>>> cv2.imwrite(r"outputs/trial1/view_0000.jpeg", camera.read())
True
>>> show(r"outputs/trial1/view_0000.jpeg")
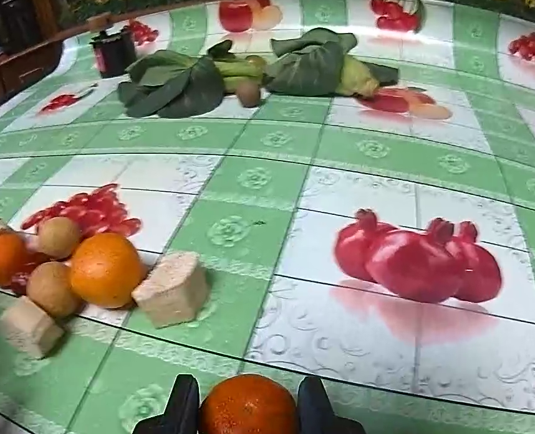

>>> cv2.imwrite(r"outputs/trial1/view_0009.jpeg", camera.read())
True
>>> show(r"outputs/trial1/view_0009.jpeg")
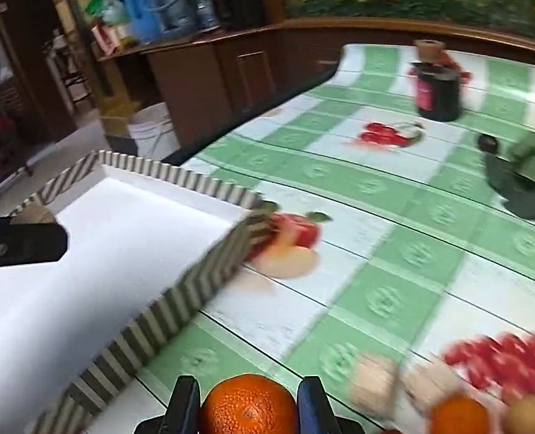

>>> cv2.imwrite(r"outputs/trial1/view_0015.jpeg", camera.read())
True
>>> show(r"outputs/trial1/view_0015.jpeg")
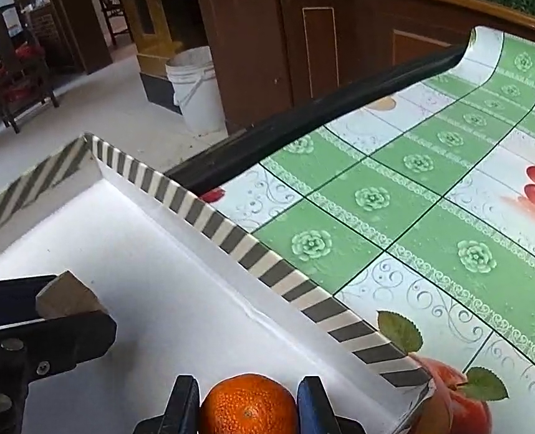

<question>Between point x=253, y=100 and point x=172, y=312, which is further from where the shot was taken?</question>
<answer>point x=253, y=100</answer>
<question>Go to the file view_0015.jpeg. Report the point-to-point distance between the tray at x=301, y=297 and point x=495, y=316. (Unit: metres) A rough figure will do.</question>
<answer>0.10 metres</answer>
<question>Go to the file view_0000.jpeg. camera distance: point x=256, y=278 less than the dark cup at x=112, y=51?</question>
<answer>yes</answer>
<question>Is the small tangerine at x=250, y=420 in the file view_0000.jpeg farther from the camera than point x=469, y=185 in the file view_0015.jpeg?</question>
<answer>no</answer>
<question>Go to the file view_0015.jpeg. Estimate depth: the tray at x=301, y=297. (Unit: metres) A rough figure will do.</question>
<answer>0.13 metres</answer>
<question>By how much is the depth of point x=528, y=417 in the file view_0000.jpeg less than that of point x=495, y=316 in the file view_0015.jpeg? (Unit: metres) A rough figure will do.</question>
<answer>0.04 metres</answer>
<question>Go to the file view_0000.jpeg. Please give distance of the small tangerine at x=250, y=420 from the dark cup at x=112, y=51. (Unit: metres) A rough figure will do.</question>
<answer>0.49 metres</answer>
